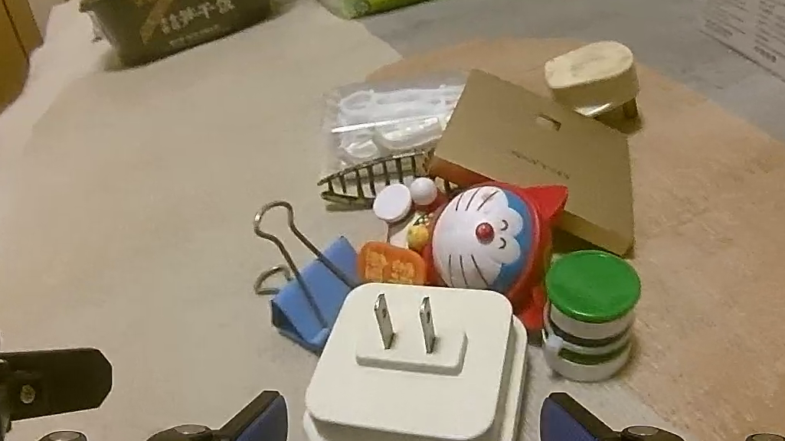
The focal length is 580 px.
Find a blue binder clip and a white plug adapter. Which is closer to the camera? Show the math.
Blue binder clip: at (312, 299), depth: about 20.3 cm
White plug adapter: at (415, 395), depth: about 15.5 cm
Comparison: 15.5 < 20.3
Closer to the camera: white plug adapter
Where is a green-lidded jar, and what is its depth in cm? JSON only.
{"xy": [591, 315], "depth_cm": 16.3}
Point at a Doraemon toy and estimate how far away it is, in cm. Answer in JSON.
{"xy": [488, 238], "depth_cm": 18.0}
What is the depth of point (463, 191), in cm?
20.1
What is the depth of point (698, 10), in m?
0.413
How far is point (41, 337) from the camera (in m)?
0.232
